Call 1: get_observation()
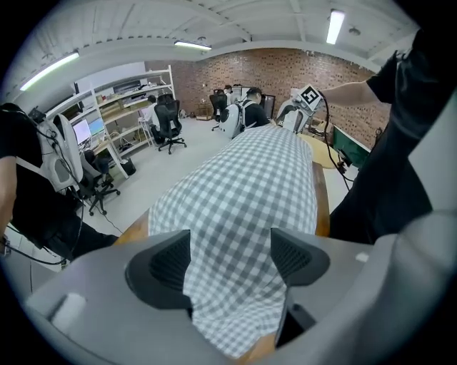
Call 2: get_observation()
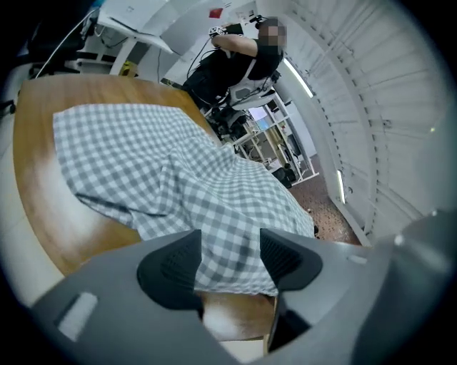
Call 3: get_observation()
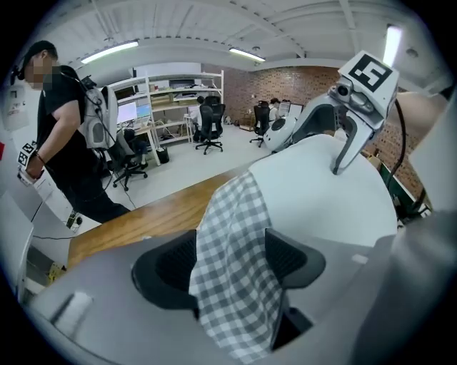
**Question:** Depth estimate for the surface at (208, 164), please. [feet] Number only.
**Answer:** 5.8

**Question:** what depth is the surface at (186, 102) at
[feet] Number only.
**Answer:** 7.0

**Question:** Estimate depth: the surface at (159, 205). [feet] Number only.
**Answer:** 0.9

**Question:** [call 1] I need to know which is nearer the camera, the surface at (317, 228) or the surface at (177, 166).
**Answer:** surface at (317, 228)

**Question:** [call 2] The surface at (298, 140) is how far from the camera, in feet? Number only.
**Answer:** 9.2

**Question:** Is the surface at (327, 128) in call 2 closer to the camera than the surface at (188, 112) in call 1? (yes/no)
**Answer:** Yes.

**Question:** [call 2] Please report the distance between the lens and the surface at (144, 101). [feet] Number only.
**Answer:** 0.7

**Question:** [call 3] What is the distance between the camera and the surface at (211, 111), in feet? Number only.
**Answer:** 5.6

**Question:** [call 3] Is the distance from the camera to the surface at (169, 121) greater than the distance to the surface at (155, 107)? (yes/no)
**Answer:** Yes.

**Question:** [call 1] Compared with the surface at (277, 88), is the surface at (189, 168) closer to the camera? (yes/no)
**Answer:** Yes.

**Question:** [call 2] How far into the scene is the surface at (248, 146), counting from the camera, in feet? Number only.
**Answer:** 10.5

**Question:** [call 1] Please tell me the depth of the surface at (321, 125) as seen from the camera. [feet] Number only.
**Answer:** 6.4

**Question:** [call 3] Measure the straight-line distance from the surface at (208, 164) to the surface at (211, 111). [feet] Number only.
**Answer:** 3.1

